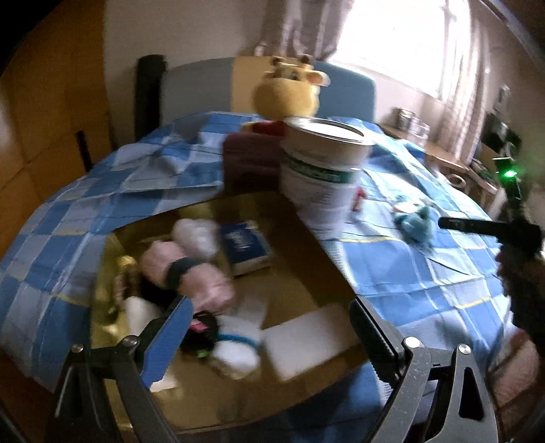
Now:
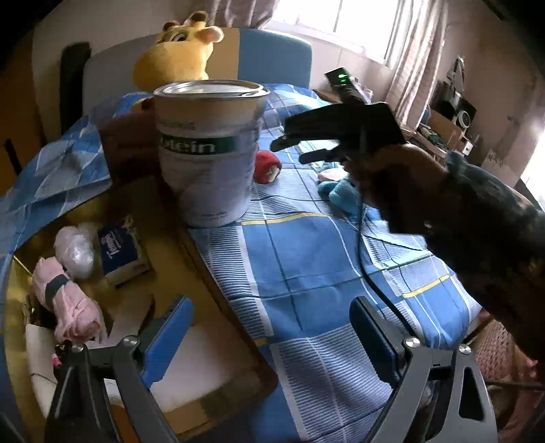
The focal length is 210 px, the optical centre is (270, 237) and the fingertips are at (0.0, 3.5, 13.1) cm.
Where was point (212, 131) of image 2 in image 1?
[339, 166]
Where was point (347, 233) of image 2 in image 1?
[416, 255]
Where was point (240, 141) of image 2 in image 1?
[354, 176]
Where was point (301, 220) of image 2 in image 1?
[384, 242]
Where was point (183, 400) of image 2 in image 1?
[307, 366]
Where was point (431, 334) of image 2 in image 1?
[474, 339]
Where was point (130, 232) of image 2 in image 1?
[256, 233]
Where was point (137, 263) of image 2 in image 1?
[265, 258]
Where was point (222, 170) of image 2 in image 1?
[338, 196]
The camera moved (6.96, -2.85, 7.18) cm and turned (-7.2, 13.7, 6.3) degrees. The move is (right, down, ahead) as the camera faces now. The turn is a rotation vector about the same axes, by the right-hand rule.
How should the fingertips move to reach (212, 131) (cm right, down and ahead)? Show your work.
In image 1: (339, 166)
Lens distortion: too large to triangulate
Estimated depth ≈ 16.9 cm
Right of the camera ≈ -5.3 cm
Down from the camera ≈ -9.7 cm
Offset = (right, down, depth) - fingertips = (-5.3, -9.7, 16.9) - (0.0, 3.5, 13.1) = (-5.3, -13.2, 3.8) cm
Is that point where the fingertips would close? no
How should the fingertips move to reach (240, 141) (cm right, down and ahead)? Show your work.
In image 1: (354, 176)
Lens distortion: too large to triangulate
Estimated depth ≈ 19.3 cm
Right of the camera ≈ -3.0 cm
Down from the camera ≈ -9.6 cm
Offset = (right, down, depth) - fingertips = (-3.0, -9.6, 19.3) - (0.0, 3.5, 13.1) = (-3.0, -13.1, 6.2) cm
Is that point where the fingertips would close? no
